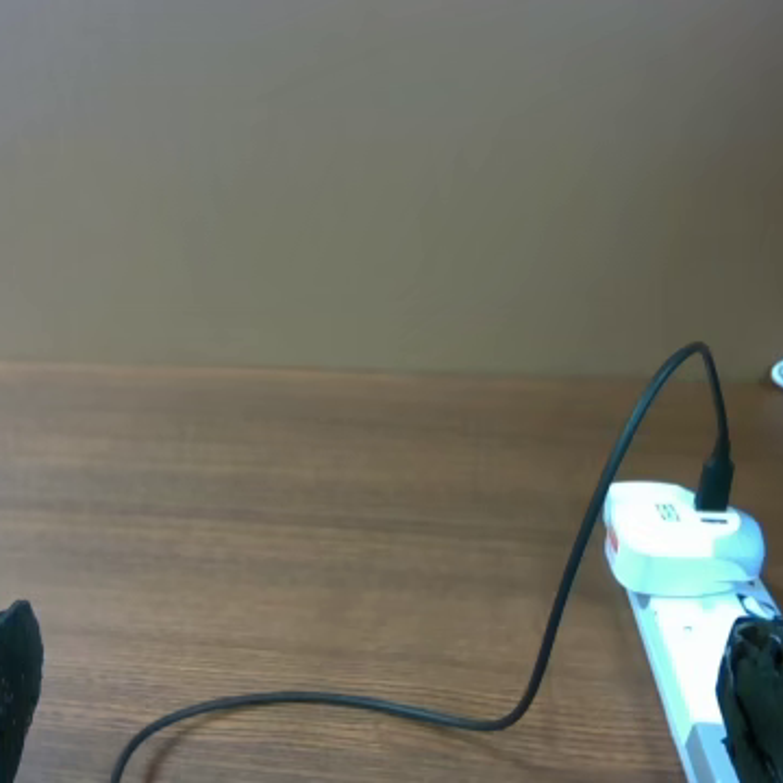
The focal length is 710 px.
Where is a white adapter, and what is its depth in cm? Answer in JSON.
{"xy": [686, 553], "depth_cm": 32.9}
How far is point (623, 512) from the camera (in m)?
0.352
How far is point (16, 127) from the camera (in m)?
0.571
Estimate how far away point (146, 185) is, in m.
0.587
